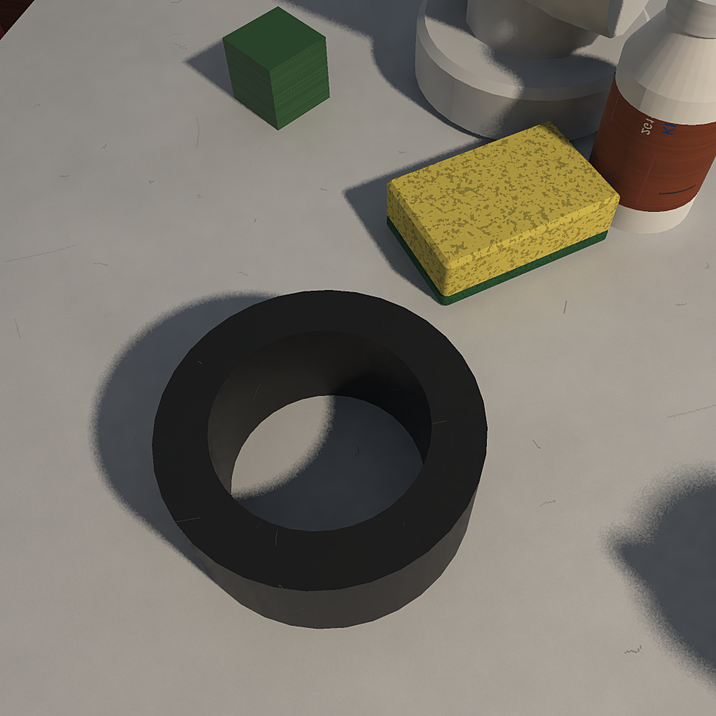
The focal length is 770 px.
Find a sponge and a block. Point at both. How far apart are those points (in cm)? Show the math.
Sponge: pixel (499, 211), depth ≈ 33.5 cm
Block: pixel (278, 66), depth ≈ 38.0 cm
Offset in the image plane ≈ 12.9 cm
Depth offset = 38.0 − 33.5 = 4.5 cm
Total distance = √(offset in the image plane² + depth offset²) = √(12.9² + 4.5²) = 13.7 cm
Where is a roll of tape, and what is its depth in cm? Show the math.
Pixel: (286, 371)
Edges: (236, 313), (420, 595)
Apparent span = √((420 − 236)² + (595 − 313)²) = 337 px
True span ≈ 12.1 cm
Depth = focal length × true span ÷ apparent span = 770 × 12.1 ÷ 337 = 27.6 cm
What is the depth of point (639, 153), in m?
0.327
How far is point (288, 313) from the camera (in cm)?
28.5
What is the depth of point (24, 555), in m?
0.288
